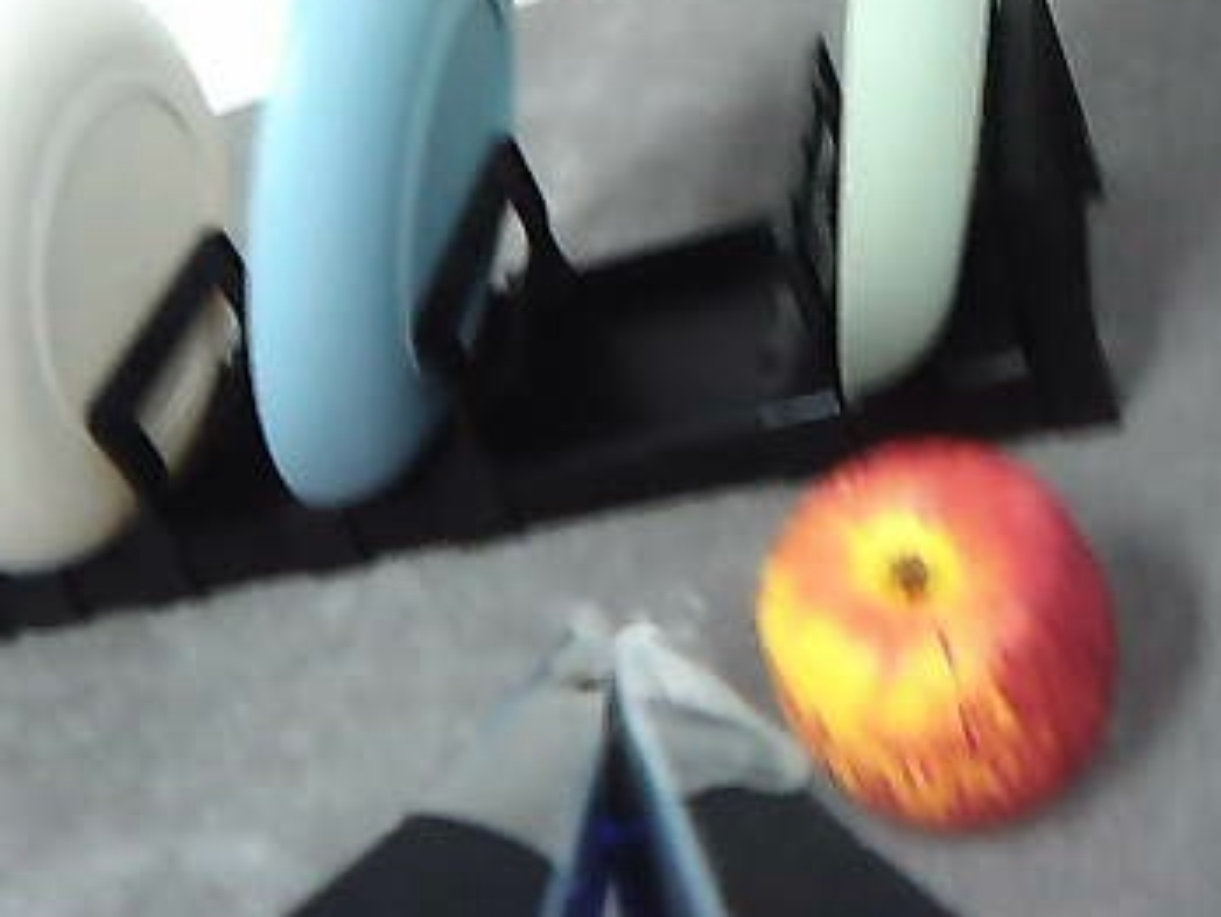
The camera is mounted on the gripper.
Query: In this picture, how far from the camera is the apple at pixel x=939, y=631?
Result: Approximately 302 mm
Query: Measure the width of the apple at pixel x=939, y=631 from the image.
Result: Approximately 69 mm
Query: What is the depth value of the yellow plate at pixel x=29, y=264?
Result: Approximately 467 mm
